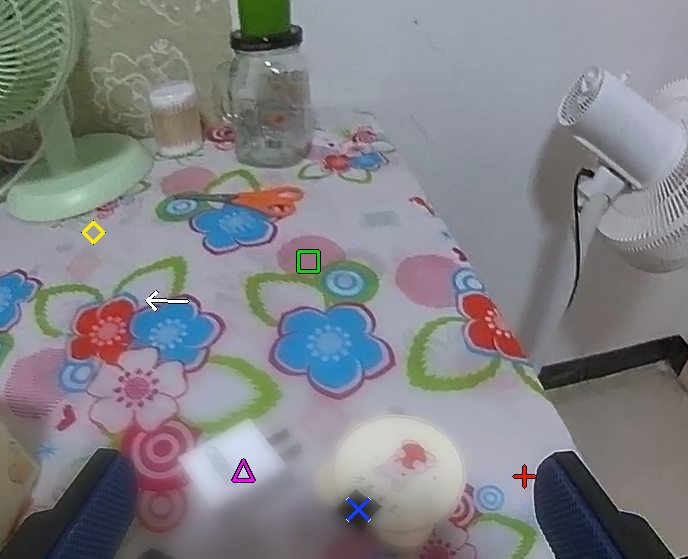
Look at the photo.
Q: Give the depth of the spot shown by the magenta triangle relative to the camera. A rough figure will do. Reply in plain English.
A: Estimated at 25 cm.
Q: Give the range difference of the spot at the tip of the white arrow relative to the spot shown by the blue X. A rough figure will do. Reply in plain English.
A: 14 cm farther.
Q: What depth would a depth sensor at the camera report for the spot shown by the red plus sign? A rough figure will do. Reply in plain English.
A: Somewhere near 28 cm.
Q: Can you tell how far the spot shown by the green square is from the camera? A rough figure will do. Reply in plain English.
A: I'd say 43 cm.
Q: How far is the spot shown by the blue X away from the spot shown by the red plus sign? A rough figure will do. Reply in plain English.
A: Approximately 10 cm.
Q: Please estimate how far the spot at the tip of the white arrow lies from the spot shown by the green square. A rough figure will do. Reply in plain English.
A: My estimate is 13 cm.
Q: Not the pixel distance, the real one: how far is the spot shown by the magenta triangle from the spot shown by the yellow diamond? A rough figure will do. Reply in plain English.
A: It's about 31 cm.
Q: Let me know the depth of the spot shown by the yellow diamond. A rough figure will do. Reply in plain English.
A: About 47 cm from the camera.
